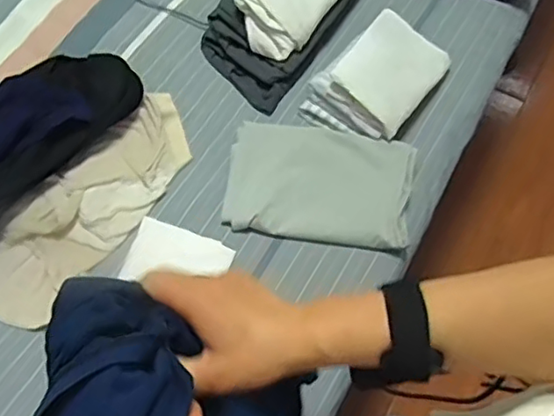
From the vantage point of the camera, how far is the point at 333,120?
0.972 m

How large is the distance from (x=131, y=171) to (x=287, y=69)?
298 millimetres

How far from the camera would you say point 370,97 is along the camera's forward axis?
3.090ft

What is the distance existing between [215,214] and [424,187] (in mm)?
319

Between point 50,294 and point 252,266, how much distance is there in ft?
0.933

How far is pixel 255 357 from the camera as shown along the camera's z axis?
37.1 cm

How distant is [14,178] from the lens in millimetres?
850

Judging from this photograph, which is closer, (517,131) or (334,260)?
(334,260)

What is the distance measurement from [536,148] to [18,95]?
1615 millimetres

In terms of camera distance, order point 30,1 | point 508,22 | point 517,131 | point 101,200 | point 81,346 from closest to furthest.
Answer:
point 81,346
point 101,200
point 30,1
point 508,22
point 517,131

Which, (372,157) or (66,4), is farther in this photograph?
(66,4)

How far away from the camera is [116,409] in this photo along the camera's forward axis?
32.5 cm

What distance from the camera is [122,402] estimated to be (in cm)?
32.8

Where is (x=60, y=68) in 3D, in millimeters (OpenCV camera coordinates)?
(-341, -219, 954)

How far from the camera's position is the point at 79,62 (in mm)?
970

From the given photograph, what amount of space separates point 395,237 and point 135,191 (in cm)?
38.1

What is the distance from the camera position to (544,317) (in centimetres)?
36.5

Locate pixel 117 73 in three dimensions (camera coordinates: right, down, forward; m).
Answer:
(-0.250, -0.210, 0.954)

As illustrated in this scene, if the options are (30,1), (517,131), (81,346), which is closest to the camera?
(81,346)

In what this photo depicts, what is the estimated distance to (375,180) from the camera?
0.932 metres

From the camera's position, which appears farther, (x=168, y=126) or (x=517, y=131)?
(x=517, y=131)

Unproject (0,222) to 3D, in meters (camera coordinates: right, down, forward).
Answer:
(-0.383, 0.019, 0.838)

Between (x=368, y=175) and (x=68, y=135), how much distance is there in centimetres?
44.3
